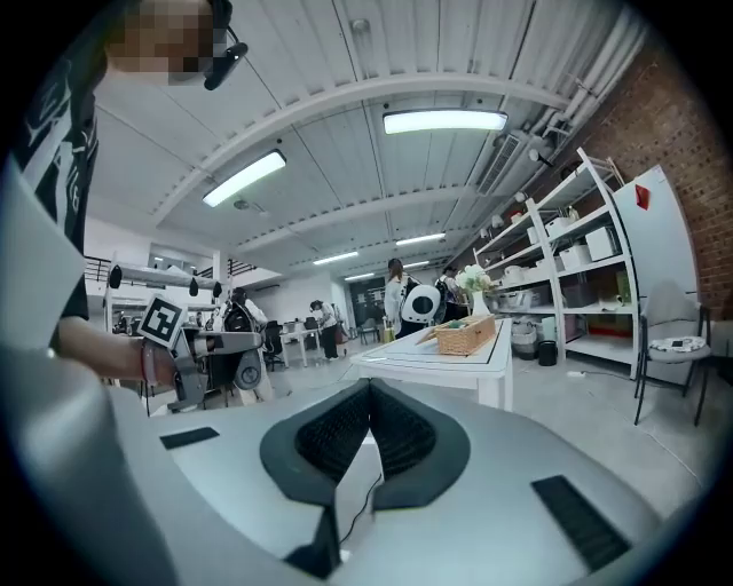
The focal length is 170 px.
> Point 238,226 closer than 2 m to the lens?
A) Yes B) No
B) No
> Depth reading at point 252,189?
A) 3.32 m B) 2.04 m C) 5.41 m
B) 2.04 m
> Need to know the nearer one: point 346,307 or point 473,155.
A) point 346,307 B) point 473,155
B) point 473,155
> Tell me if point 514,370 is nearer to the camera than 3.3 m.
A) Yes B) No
A) Yes
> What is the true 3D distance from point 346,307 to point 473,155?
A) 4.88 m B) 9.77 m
A) 4.88 m
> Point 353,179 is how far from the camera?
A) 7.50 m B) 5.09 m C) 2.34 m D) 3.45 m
C) 2.34 m
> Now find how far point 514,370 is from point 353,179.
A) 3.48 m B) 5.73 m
A) 3.48 m
